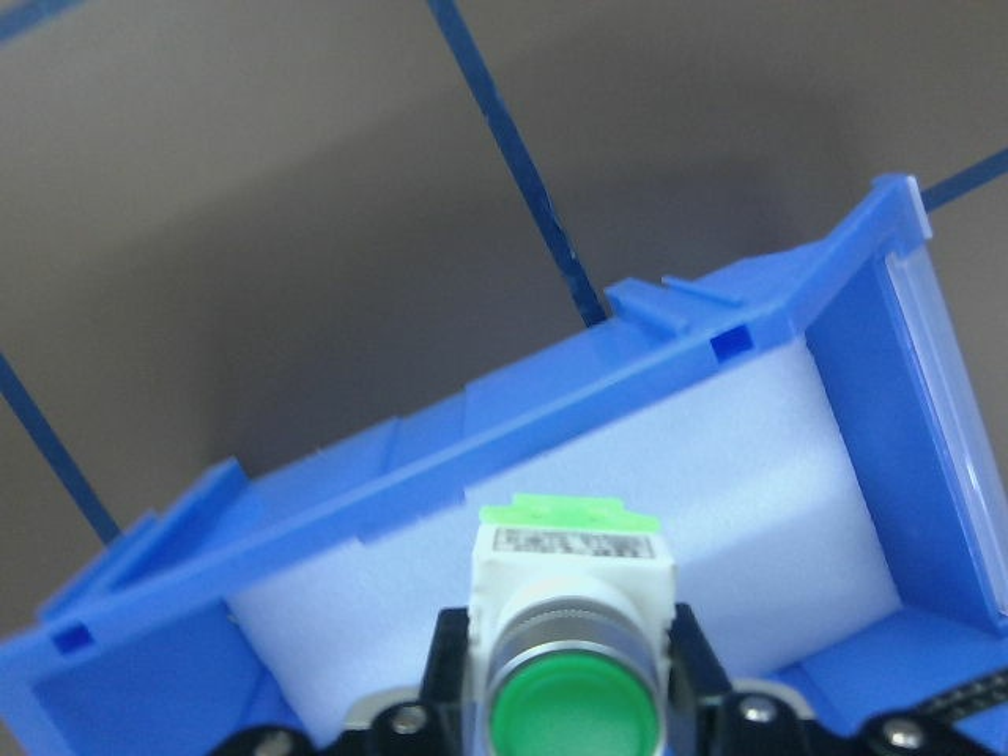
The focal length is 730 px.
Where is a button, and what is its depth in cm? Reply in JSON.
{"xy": [570, 629], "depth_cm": 13.0}
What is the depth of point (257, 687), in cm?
31.1
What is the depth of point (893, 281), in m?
0.25
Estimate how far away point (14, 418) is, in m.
0.32
